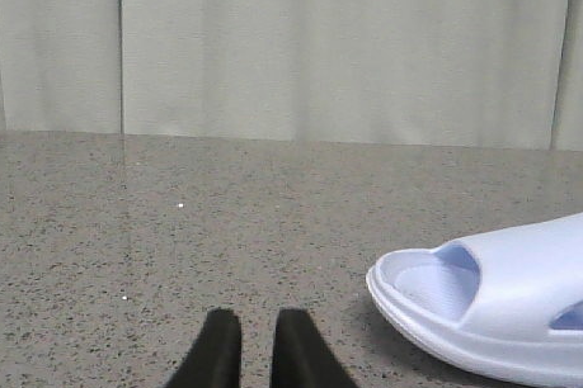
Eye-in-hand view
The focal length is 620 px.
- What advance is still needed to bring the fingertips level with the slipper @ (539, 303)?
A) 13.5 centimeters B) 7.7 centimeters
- A
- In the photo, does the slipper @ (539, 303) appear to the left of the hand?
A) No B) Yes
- A
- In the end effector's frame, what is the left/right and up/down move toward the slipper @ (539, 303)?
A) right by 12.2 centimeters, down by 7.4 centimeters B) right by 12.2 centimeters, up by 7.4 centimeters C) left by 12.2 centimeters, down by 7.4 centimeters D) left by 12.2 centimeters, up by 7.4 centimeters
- A
